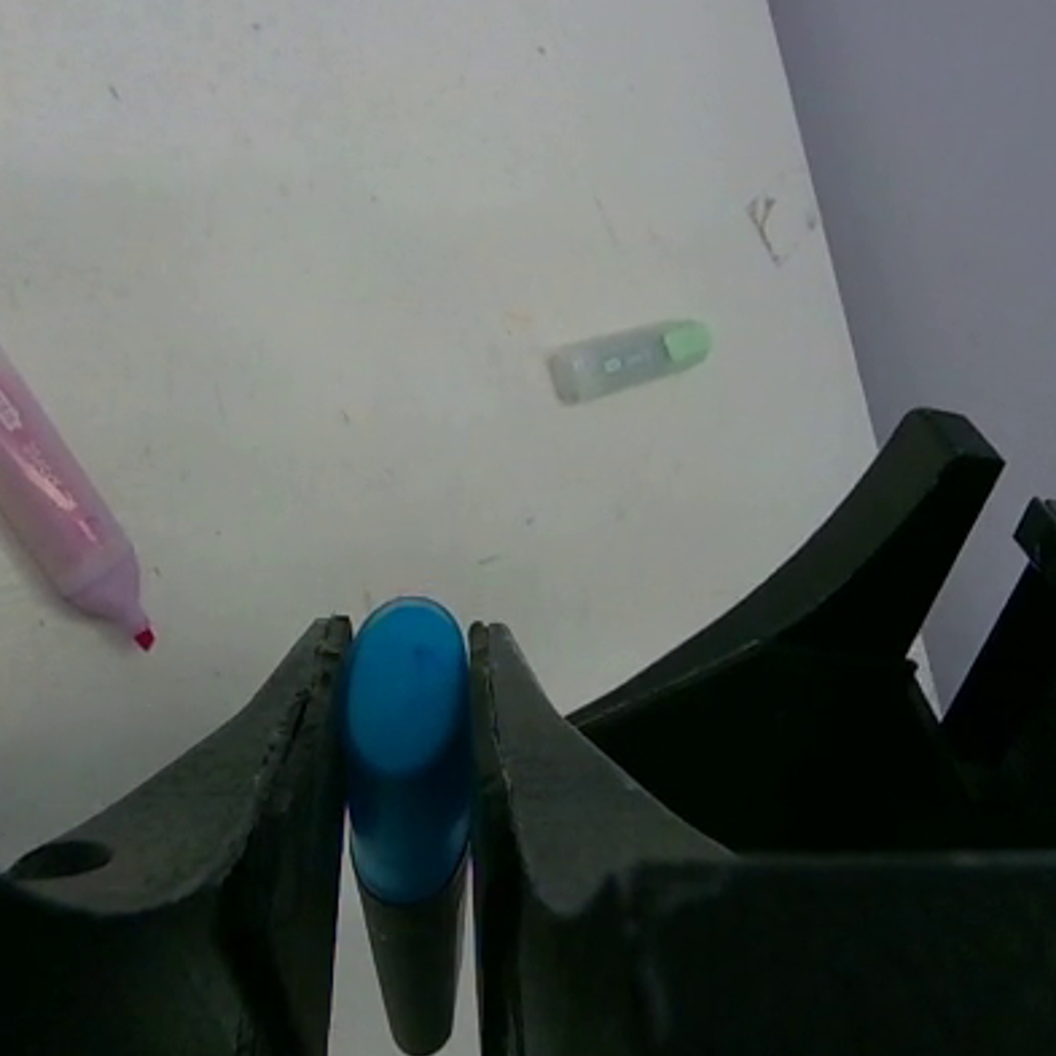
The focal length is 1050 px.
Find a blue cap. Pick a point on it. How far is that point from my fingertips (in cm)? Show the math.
Where the fingertips would meet: at (426, 638), depth ≈ 14.8 cm
Blue cap: at (404, 718), depth ≈ 12.5 cm
Ahead = object depth - fingertip depth = 12.5 - 14.8 = -2.3 cm
Right of the fingertips ≈ -0.1 cm
Down from the fingertips ≈ 0.6 cm
Total distance = √(ahead² + right² + down²) = √((-2.3)² + (-0.1)² + 0.6²) = 2.4 cm
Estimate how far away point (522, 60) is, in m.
0.501
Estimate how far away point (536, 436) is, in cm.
44.8
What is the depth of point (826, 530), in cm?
19.2
